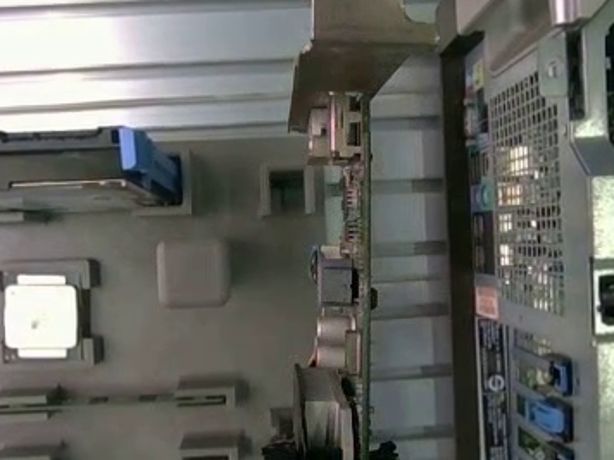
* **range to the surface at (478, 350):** 41.9 cm
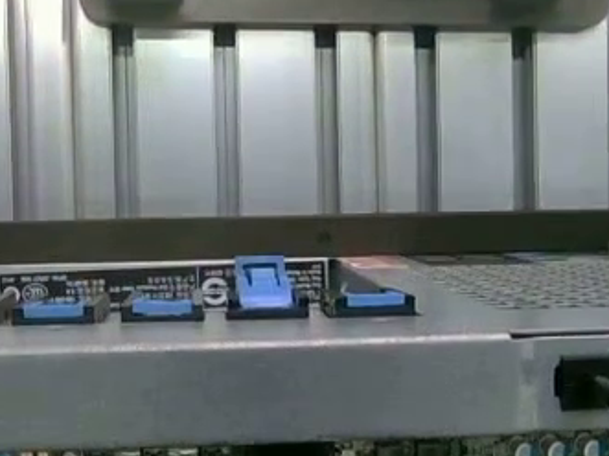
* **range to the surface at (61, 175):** 27.5 cm
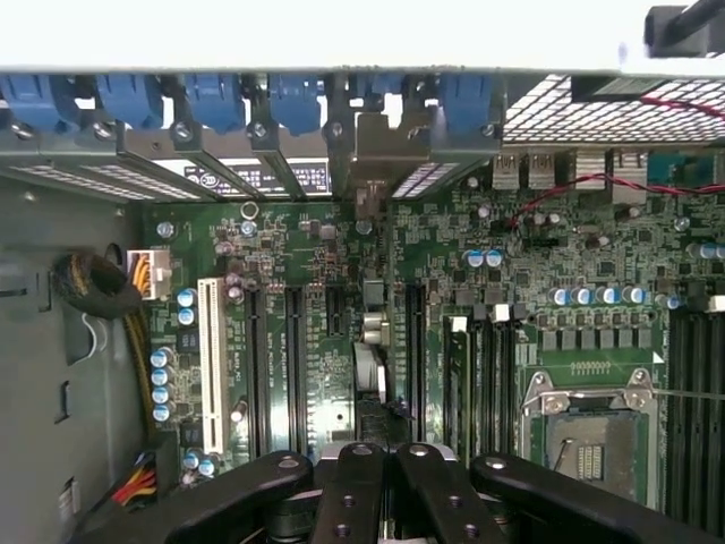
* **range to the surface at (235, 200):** 22.2 cm
